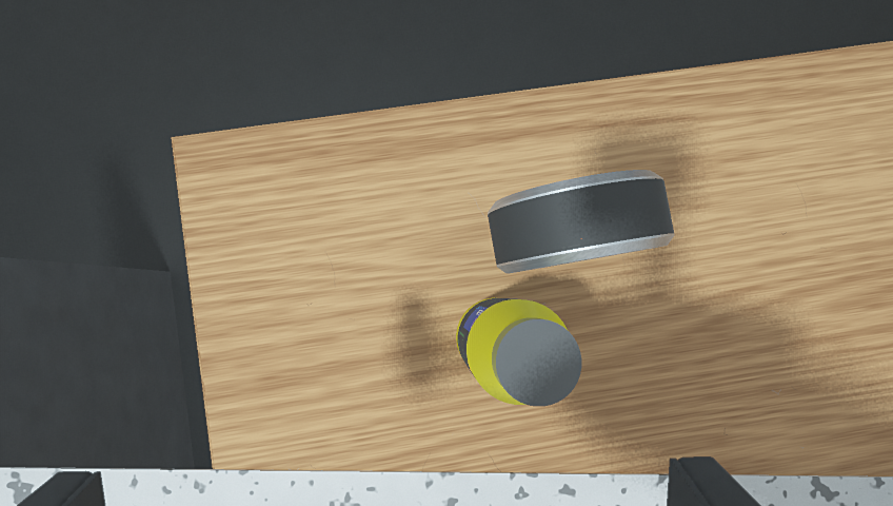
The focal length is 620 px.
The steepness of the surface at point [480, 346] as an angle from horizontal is 72 degrees.
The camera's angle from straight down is 4 degrees.
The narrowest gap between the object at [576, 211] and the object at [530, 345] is 1.2 cm.
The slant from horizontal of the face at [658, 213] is 41 degrees.
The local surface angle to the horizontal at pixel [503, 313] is 72 degrees.
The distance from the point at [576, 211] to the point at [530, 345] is 7.3 cm.
